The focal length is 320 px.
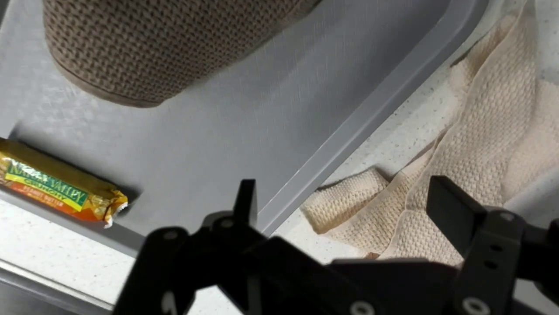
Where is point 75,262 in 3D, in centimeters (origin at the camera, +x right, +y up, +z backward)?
(-24.0, -12.6, -37.0)

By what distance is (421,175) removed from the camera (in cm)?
28.0

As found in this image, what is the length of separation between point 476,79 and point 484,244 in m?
0.200

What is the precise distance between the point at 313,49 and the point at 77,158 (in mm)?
237

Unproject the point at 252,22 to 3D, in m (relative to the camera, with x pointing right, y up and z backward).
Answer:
(-0.020, 0.088, -0.213)

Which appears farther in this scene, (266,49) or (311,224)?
(311,224)

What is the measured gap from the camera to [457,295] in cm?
7.1

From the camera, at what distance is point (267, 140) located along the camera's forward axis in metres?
0.295

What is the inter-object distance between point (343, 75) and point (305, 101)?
3.8 cm

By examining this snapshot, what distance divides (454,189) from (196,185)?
24.1cm

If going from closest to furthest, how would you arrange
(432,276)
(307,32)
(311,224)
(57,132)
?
(432,276) → (307,32) → (57,132) → (311,224)

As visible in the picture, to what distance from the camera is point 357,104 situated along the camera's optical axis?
28.0cm

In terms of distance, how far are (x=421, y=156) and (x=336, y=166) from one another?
8.1cm

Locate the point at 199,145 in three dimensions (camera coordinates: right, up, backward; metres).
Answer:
(-0.077, 0.007, -0.296)

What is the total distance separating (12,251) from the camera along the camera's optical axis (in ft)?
1.180

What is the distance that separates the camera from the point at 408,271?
0.090 metres

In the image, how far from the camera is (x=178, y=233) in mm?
108

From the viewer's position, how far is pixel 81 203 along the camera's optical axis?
0.291 m

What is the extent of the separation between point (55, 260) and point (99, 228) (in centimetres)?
9.9

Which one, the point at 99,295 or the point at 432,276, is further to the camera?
the point at 99,295

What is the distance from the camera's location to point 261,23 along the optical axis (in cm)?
21.7

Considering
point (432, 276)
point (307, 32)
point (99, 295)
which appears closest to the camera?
point (432, 276)
